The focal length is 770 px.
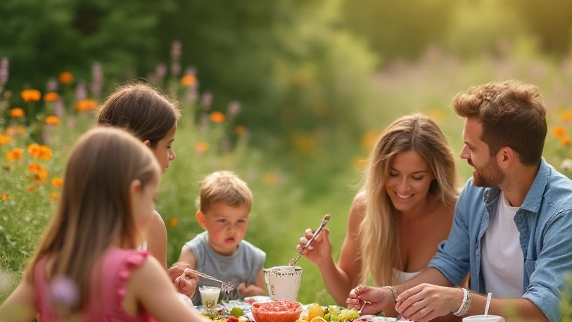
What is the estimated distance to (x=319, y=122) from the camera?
1562 cm

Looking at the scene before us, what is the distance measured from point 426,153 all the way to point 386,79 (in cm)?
1309

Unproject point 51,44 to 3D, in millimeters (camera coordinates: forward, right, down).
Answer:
(10453, -3173, -1572)

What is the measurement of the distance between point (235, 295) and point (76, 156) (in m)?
1.91

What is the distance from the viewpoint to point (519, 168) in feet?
11.5

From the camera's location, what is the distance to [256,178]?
884 centimetres

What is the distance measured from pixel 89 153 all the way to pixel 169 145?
118cm

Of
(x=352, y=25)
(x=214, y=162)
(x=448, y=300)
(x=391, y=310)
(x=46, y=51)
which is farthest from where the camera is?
(x=352, y=25)

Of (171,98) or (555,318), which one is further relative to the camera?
(171,98)

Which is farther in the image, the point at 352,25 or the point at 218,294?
the point at 352,25

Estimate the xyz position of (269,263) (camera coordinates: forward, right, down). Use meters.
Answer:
(6.66, -0.14, 0.89)

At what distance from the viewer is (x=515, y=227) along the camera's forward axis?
3.64m

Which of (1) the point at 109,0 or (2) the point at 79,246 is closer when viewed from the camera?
(2) the point at 79,246

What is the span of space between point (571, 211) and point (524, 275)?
1.29ft

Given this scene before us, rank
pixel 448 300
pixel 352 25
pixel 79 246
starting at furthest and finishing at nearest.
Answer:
pixel 352 25, pixel 448 300, pixel 79 246

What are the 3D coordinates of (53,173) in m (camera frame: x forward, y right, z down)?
(5.42, -1.64, 0.09)

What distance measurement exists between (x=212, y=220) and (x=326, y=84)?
11.9 metres

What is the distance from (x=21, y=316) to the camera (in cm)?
217

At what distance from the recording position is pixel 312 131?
50.9ft

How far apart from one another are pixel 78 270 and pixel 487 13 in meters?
22.4

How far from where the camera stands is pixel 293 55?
1399 centimetres

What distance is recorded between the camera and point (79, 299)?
235 centimetres

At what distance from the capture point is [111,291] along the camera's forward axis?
233 cm
